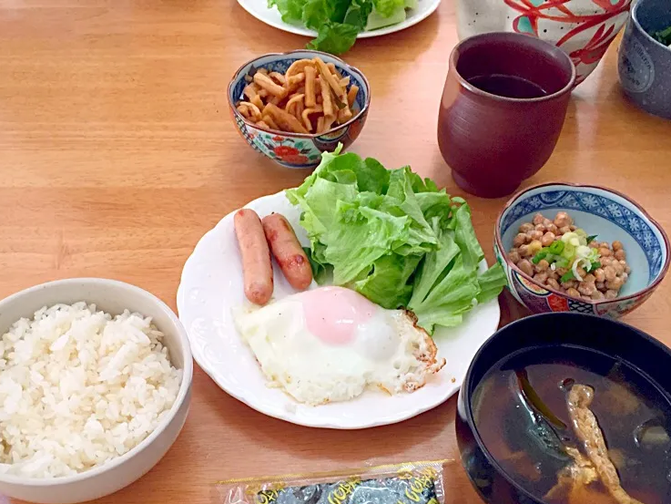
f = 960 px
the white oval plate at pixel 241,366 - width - 5.9 in.
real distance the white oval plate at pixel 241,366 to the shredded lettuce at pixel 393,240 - 4.2 in.
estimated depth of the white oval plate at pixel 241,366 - 19.0 in.
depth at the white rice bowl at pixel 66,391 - 17.2 in.
